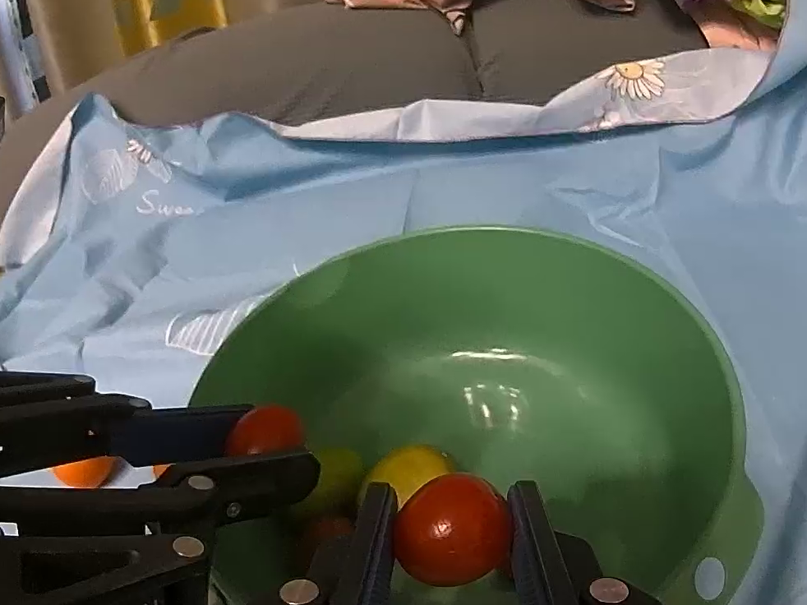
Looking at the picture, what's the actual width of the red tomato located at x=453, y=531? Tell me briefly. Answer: Roughly 2.7 centimeters.
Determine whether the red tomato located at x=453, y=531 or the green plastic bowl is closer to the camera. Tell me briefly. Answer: The red tomato, by the look of it.
